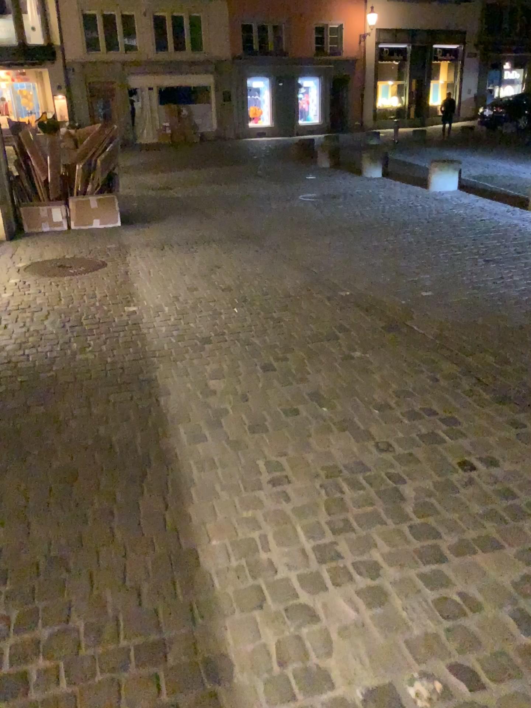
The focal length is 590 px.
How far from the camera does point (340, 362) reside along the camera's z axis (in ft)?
10.9

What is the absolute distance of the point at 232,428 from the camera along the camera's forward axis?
2.67 metres

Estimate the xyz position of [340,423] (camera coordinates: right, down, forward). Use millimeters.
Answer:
(348, 353, 2695)

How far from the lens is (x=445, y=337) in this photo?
3.65 metres

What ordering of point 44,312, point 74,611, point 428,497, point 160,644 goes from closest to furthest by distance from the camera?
point 160,644
point 74,611
point 428,497
point 44,312

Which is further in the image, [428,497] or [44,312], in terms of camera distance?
[44,312]

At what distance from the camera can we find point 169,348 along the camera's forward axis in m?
3.55

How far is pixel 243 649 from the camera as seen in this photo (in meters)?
1.56

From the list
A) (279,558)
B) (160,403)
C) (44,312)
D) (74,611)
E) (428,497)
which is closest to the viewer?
(74,611)

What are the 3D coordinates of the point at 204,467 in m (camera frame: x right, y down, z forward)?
(-0.24, 0.49, 2.38)

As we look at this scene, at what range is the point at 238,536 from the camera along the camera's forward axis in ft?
6.50

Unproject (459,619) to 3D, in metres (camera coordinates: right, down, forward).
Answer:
(0.54, 0.76, 1.64)

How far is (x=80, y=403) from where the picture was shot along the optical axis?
2.90m

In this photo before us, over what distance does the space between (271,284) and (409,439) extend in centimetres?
246

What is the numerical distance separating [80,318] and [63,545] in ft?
7.86

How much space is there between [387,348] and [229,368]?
967 millimetres

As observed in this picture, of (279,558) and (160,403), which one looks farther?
(160,403)

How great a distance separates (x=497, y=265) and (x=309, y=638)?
411cm

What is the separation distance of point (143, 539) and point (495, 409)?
1745 mm

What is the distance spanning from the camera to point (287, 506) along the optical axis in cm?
213

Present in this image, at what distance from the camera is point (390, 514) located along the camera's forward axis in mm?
2072

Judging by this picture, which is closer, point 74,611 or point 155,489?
point 74,611

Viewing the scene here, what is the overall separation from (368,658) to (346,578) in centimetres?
29
